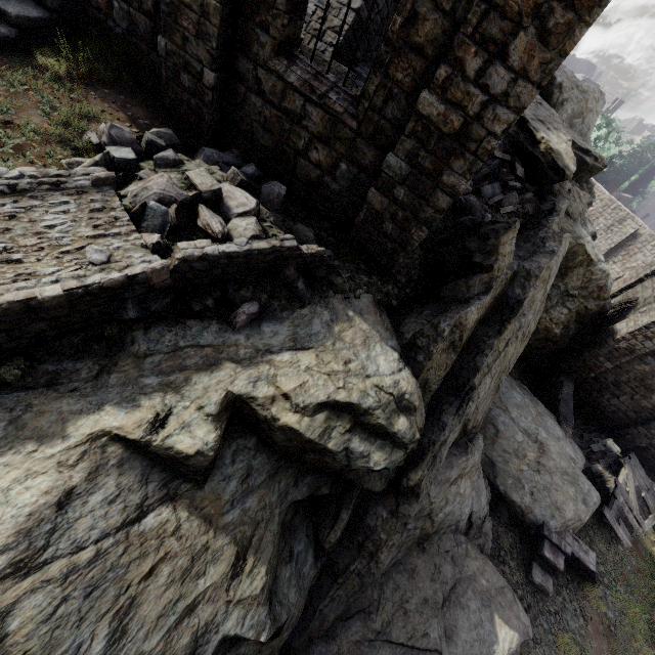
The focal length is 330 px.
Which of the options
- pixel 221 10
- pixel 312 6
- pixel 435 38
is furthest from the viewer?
pixel 312 6

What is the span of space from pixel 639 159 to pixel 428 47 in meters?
64.4

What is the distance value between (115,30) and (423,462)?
1123cm

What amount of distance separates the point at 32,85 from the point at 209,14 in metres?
3.56

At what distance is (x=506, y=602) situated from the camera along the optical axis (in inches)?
369

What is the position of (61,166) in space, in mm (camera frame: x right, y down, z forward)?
(-4337, -2632, 5348)

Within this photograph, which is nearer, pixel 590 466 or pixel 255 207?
pixel 255 207

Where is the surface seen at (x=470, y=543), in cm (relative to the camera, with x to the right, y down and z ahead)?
(427, 647, 979)

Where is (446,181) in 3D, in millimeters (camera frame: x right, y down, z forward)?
(1930, -2361, 5301)

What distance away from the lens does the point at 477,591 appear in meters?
8.99

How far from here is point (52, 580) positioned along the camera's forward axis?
3.06 m

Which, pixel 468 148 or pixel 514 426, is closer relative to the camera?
pixel 468 148

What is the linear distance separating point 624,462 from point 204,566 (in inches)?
780

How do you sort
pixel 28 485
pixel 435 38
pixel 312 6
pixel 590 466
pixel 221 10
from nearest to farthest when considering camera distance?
1. pixel 28 485
2. pixel 435 38
3. pixel 221 10
4. pixel 312 6
5. pixel 590 466

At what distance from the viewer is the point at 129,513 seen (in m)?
3.66

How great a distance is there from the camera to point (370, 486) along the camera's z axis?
6.31 meters

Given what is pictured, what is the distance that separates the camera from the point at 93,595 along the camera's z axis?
3238 millimetres

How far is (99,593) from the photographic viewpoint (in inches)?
129

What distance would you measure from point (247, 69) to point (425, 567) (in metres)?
11.9

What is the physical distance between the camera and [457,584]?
8789 mm

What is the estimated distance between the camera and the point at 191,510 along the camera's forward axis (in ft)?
13.7

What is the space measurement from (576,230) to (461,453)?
12372mm

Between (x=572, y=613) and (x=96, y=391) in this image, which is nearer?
(x=96, y=391)
